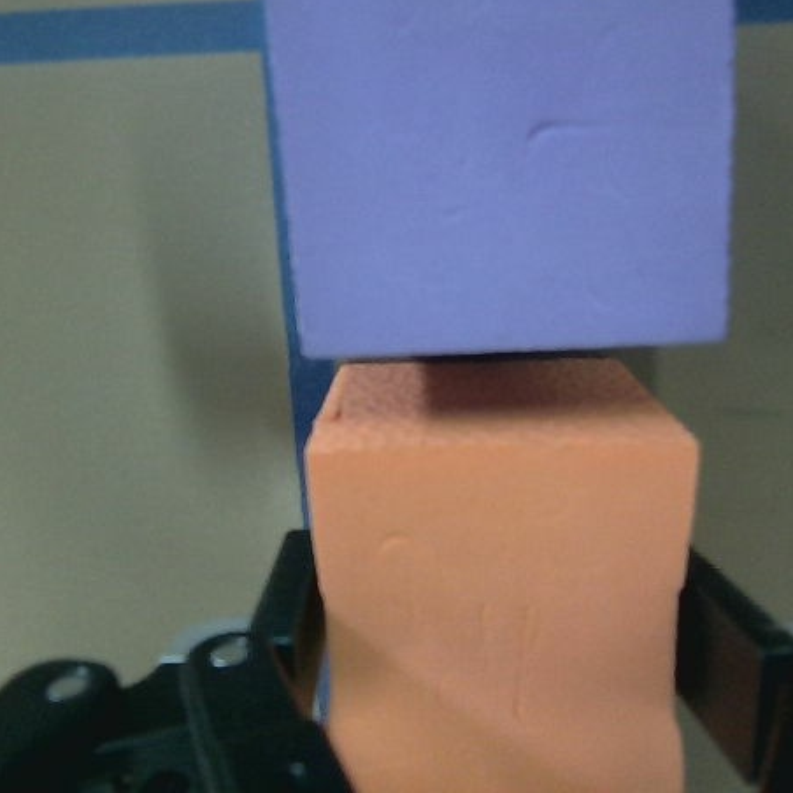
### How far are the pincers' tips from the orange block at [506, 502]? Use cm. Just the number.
3.8

